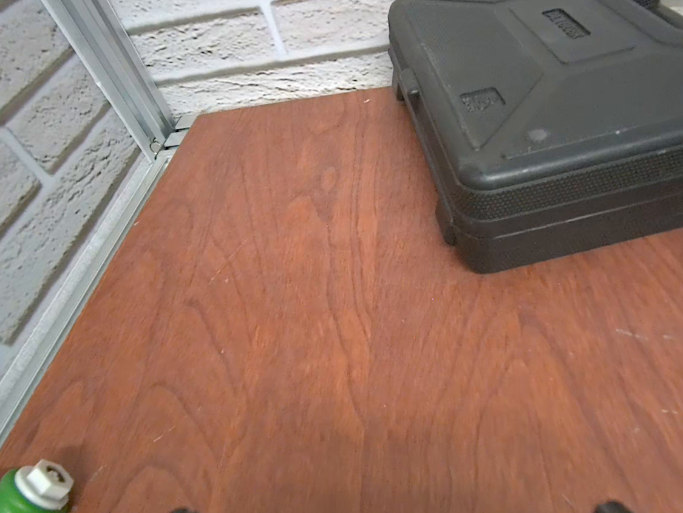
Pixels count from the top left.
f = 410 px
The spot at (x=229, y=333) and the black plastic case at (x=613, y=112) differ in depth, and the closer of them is the black plastic case at (x=613, y=112).
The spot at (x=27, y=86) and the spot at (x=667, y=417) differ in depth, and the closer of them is the spot at (x=667, y=417).
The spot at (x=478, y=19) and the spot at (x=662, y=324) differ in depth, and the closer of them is the spot at (x=662, y=324).
